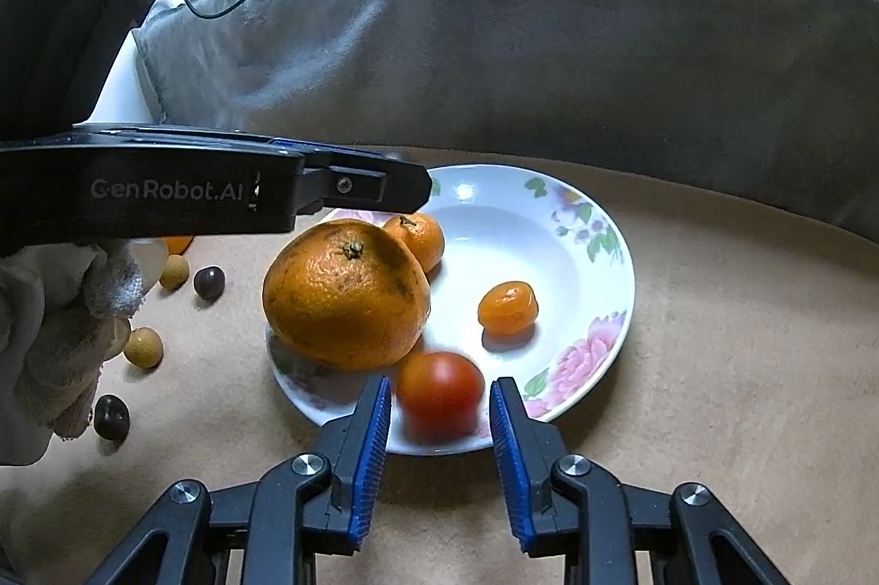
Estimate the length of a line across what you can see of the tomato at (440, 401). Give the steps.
Physical span ≈ 3.0 cm
Edge pixels: (440, 351), (440, 436)
Span in the image = 436 − 351 = 85 px
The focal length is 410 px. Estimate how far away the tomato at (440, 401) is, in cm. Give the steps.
Depth = focal length × physical span ÷ span in the image = 410 × 3.0 ÷ 85 = 14.5 cm
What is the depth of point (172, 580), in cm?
4.1
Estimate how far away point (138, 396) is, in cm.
20.2
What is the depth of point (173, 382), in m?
0.207
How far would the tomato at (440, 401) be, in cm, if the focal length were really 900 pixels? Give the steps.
Depth = focal length × physical span ÷ span in the image = 900 × 3.0 ÷ 85 = 31.8 cm
